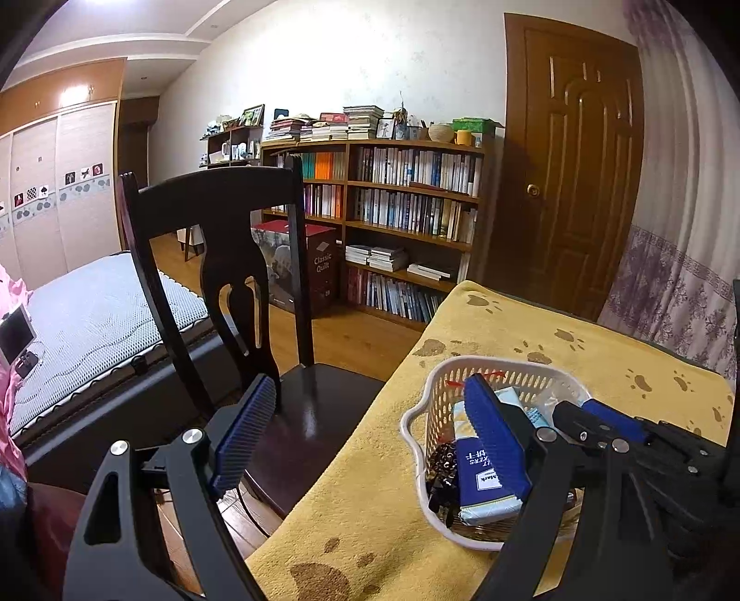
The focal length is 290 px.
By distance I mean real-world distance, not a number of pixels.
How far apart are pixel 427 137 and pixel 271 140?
117.7 cm

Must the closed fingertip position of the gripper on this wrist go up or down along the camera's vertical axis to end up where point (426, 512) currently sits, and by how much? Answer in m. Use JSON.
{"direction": "down", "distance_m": 0.079}

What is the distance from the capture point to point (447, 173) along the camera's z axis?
4.500 ft

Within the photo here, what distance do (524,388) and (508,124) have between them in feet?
5.18

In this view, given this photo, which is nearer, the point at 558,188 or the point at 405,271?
the point at 558,188

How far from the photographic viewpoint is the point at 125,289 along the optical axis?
113.9 centimetres

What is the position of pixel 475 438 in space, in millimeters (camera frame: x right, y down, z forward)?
(71, 90, 164)

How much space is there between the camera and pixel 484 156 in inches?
46.53

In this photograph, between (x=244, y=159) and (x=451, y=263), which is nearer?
(x=451, y=263)

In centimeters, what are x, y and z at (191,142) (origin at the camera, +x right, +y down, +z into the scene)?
(-229.2, -208.6, 273.6)

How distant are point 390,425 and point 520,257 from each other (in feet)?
5.12

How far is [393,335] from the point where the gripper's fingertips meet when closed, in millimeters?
1592

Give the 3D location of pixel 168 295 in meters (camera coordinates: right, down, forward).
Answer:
(-0.951, -0.038, 1.120)

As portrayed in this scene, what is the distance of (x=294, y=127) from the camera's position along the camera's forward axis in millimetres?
1651

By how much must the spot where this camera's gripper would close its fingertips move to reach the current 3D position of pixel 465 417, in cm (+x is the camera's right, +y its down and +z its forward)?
(7.3, 5.0, 6.0)

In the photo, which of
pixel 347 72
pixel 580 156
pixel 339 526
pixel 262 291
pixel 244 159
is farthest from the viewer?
pixel 244 159

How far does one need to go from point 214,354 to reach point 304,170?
1.45 meters

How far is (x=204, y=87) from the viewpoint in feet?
7.59

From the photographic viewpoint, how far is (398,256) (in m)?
1.74

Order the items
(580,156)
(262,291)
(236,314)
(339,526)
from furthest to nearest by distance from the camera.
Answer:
(580,156) > (262,291) > (236,314) > (339,526)

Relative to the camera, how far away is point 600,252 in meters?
1.20

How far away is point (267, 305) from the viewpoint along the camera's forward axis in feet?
2.03

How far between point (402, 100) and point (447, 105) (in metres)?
0.30

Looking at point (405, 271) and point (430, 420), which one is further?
point (405, 271)

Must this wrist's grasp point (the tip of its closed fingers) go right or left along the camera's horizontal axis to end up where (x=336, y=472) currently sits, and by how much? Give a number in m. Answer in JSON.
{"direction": "left", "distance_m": 0.025}

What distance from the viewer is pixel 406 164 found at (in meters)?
1.47

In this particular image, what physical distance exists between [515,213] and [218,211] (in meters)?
1.50
